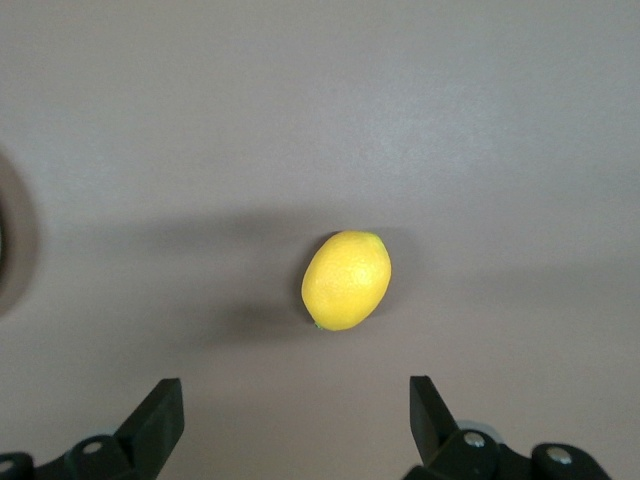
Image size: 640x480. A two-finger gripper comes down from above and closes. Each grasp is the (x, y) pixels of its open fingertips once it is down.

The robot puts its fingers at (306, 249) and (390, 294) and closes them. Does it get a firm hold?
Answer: Yes

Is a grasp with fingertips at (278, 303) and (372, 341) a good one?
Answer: No

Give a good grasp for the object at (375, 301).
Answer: [[295, 262], [394, 294]]

